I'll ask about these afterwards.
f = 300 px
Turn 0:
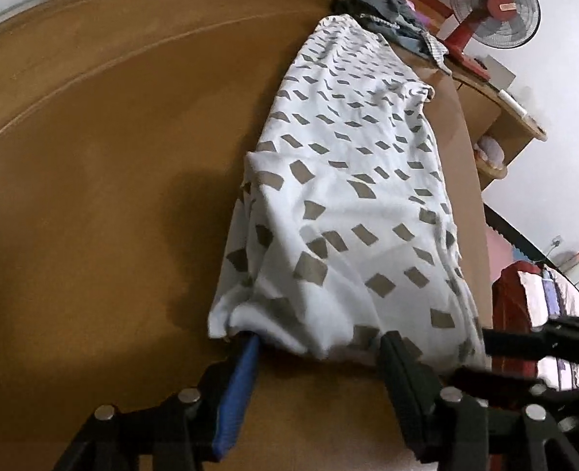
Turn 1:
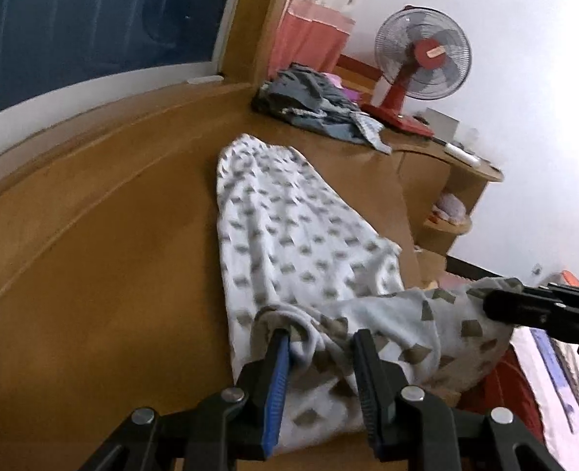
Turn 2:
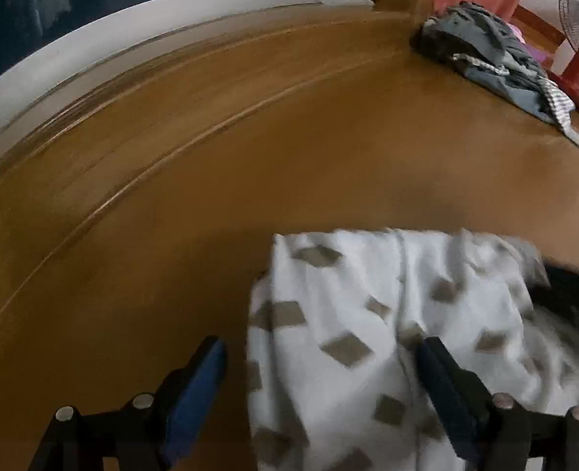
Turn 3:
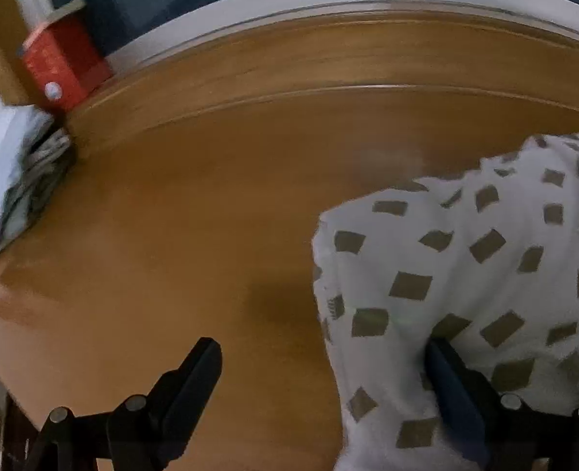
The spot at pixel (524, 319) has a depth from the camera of 9.2 centimetres.
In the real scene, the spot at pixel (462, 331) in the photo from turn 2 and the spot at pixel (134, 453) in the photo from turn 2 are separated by 12.3 centimetres, point to point.
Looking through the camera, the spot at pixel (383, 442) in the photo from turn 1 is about 5.7 centimetres away.
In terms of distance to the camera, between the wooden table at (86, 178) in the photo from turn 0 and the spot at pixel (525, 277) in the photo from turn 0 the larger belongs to the spot at pixel (525, 277) in the photo from turn 0.
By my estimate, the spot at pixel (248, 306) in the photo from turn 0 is 12.4 centimetres from the camera.
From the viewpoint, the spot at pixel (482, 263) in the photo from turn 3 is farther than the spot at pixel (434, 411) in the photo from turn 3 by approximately 2.3 centimetres.
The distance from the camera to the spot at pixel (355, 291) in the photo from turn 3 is 11.0 centimetres.
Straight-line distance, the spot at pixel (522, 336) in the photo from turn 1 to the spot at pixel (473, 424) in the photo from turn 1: 97.4 centimetres.
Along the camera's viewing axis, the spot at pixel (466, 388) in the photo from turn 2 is 6.5 centimetres out.
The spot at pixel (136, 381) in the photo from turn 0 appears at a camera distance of 10.5 centimetres.
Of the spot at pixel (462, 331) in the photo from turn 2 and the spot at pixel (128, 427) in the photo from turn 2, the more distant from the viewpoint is the spot at pixel (462, 331) in the photo from turn 2.
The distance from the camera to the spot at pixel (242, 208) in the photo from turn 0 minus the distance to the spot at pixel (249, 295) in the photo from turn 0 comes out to 2.4 centimetres.
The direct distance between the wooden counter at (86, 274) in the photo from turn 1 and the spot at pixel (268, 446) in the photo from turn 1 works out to 24.6 centimetres.
